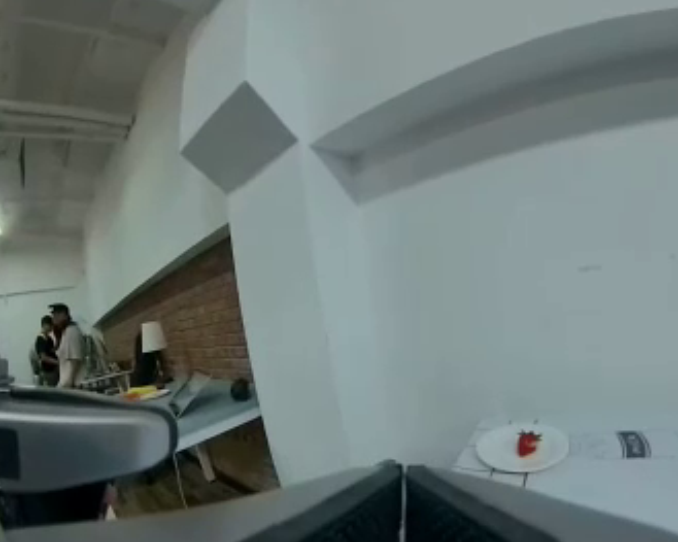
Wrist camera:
Please identify which of the strawberry at [528, 446] and the spot at pixel [126, 252] is nearest the camera. -> The strawberry at [528, 446].
Identify whichever of the spot at pixel [312, 132] and the spot at pixel [235, 328] lies farther from the camera. -> The spot at pixel [235, 328].
Identify whichever of the spot at pixel [246, 376] and the spot at pixel [250, 112] lies farther from the camera. -> The spot at pixel [246, 376].
how far away is the spot at pixel [545, 40] from the camera in this shot
Round it. -> Roughly 17 inches.
